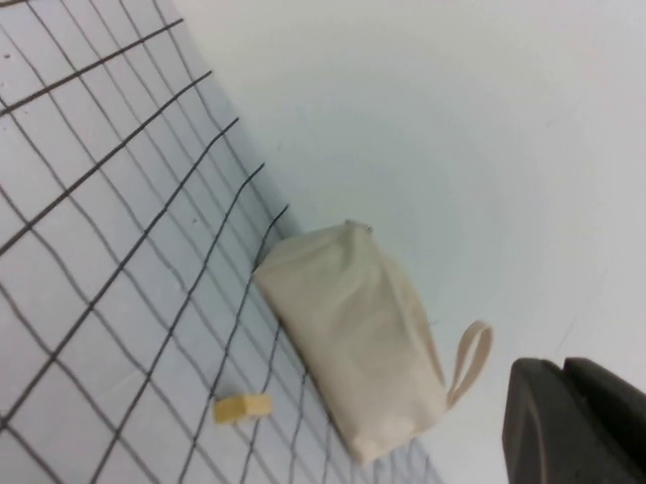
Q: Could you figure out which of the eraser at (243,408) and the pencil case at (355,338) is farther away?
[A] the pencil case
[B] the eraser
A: A
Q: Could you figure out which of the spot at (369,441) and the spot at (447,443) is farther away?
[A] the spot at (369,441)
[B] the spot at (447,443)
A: B
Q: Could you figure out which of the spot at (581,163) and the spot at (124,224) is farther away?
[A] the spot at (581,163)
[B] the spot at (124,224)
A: A
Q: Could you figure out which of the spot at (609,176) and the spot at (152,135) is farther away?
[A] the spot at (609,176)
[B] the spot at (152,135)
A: A
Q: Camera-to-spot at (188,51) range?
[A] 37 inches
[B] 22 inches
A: B
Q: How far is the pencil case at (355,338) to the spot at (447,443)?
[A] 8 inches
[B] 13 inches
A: B
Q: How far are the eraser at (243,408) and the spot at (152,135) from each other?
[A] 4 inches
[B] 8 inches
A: B
